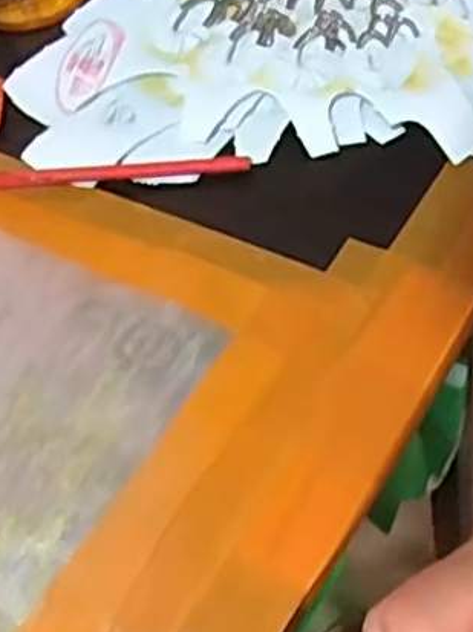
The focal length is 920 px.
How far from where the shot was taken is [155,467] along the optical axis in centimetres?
33.6

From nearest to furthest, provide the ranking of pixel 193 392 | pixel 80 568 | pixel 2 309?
1. pixel 80 568
2. pixel 193 392
3. pixel 2 309

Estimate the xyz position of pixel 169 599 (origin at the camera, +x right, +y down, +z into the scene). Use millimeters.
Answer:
(-20, 87, 307)

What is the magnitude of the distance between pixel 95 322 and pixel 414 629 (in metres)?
0.179

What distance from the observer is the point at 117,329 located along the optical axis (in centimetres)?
37.3

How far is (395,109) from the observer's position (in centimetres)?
40.8

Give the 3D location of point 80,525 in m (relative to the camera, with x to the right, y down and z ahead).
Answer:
(-0.051, 0.069, 0.326)

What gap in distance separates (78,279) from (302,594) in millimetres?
163

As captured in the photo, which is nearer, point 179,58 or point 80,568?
point 80,568

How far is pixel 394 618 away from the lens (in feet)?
0.859

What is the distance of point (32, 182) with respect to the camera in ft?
1.406

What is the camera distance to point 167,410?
0.351 meters

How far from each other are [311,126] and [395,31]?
66 millimetres

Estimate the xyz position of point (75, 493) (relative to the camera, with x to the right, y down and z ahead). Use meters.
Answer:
(-0.054, 0.059, 0.332)

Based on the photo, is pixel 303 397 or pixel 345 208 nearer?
pixel 303 397

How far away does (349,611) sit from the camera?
0.949 m

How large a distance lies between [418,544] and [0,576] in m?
0.752

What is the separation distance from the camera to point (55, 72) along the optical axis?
17.80 inches

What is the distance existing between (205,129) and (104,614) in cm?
22.1

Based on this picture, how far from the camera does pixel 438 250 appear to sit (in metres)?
0.371

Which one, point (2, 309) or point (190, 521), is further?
point (2, 309)

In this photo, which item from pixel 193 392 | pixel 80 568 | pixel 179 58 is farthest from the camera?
pixel 179 58

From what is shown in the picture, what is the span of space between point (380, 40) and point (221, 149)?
9.4 centimetres
